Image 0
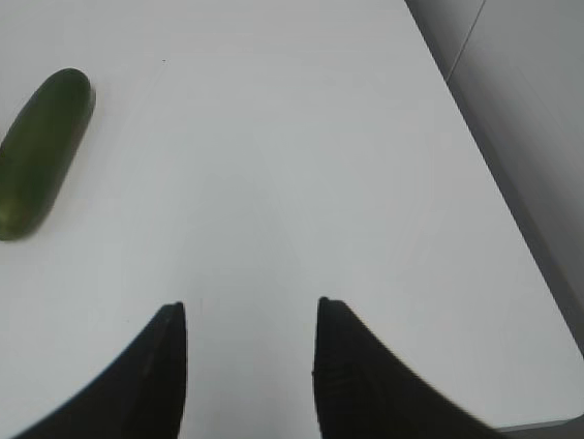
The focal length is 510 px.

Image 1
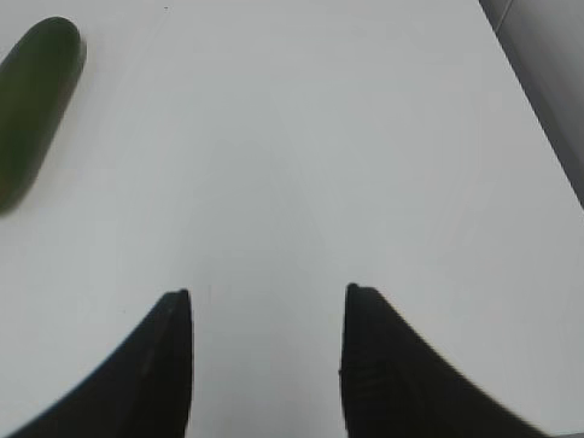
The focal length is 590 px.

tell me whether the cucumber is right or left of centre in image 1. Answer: left
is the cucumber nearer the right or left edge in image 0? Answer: left
